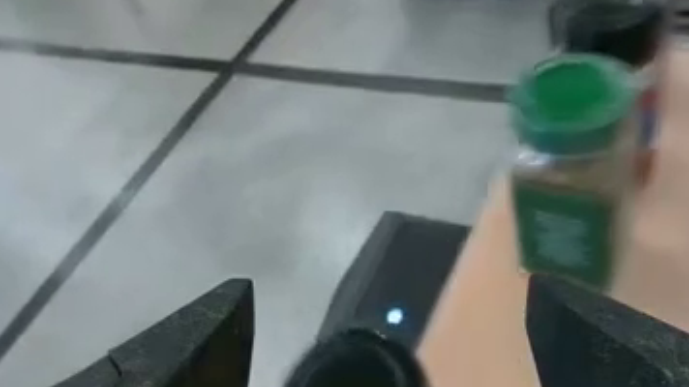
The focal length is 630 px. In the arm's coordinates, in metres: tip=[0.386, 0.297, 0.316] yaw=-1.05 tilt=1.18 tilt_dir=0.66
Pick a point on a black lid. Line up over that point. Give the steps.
Black lid: pixel (357, 384)
Going straight down, the gripper lands: below the image
Error right in the image: about -0.026 m
Error up in the image: about 0.022 m
Image right, in the arm's axes = (cos(yaw), sin(yaw)) = (cos(-1.05), sin(-1.05)) = (0.498, -0.867)
Image up, in the arm's axes = (-sin(yaw), cos(yaw)) = (0.867, 0.498)
Move = error right * image right + error up * image up = -0.026 * (0.498, -0.867) + 0.022 * (0.867, 0.498) = (0.006, 0.033) m
Target = tip + move = (0.386, 0.297) + (0.006, 0.033) = (0.392, 0.330) m
Distance to move = sqrt(0.006^2 + 0.033^2) = 0.034 m
Lined up to begin with (within 0.02 m)? 0.034 >= 0.02, so no
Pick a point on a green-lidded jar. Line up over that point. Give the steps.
Green-lidded jar: pixel (571, 99)
Going straight down, the gripper lands: below the image
Error right in the image: about 0.057 m
Error up in the image: about 0.124 m
Image right, in the arm's axes = (cos(yaw), sin(yaw)) = (cos(-1.05), sin(-1.05)) = (0.498, -0.867)
Image up, in the arm's axes = (-sin(yaw), cos(yaw)) = (0.867, 0.498)
Move = error right * image right + error up * image up = 0.057 * (0.498, -0.867) + 0.124 * (0.867, 0.498) = (0.136, 0.012) m
Target = tip + move = (0.386, 0.297) + (0.136, 0.012) = (0.522, 0.309) m
Distance to move = sqrt(0.136^2 + 0.012^2) = 0.137 m
Lined up to begin with (within 0.02 m)? 0.137 >= 0.02, so no
